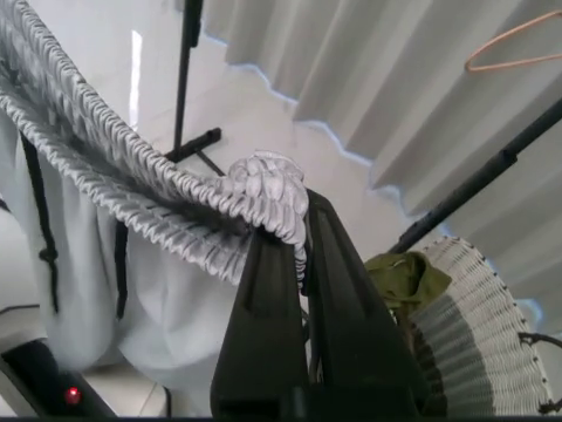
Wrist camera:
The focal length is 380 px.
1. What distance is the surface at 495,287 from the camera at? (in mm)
The camera is 854mm from the surface at 495,287.
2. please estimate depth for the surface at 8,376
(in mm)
Approximately 458mm.
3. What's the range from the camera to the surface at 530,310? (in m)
1.401m from the camera.
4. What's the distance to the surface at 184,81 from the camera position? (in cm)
About 102.0cm from the camera.
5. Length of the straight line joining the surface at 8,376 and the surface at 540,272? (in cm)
Best guess: 142.3cm.
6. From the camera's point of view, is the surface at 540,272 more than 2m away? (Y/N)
N.
